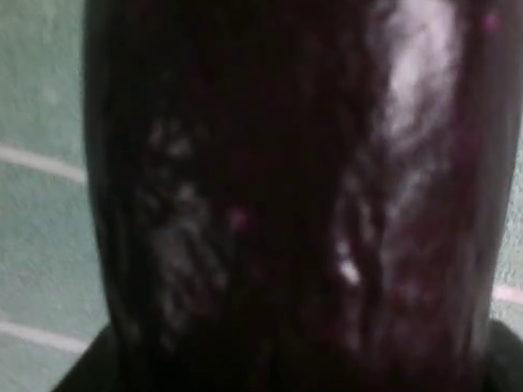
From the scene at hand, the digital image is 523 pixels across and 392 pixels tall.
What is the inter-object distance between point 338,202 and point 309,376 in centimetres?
1.5

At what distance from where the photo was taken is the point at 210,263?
81 millimetres

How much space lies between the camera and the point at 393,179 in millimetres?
80

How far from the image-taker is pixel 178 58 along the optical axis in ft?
0.260

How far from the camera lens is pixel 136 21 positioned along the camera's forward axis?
0.267 ft

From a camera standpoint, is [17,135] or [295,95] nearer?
[295,95]

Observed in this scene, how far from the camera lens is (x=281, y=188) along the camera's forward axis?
7.9 cm

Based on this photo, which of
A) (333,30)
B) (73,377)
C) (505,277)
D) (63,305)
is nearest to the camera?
(333,30)

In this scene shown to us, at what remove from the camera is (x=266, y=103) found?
7.8cm

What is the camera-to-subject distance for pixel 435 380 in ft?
0.286

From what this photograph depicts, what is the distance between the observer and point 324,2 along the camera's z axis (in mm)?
77

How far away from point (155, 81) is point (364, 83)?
17 mm

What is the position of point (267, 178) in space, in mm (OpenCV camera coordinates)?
(1, -1, 79)

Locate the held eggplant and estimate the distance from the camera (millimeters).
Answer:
[312, 60], 77 millimeters

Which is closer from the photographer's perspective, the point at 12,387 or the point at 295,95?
the point at 295,95

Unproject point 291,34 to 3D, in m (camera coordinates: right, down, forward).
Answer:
(0.002, -0.013, 0.077)

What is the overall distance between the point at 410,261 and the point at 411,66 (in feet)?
0.055
